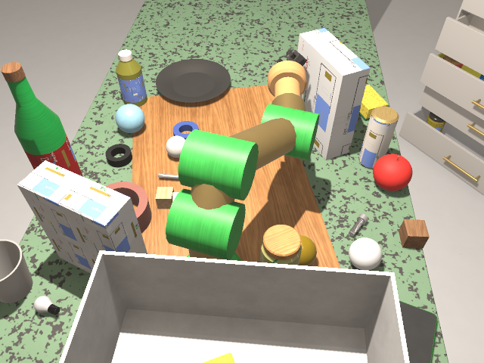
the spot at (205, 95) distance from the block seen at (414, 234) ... 60 cm
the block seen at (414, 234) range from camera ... 77 cm
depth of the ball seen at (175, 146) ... 92 cm
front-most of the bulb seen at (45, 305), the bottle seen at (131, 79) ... The bulb
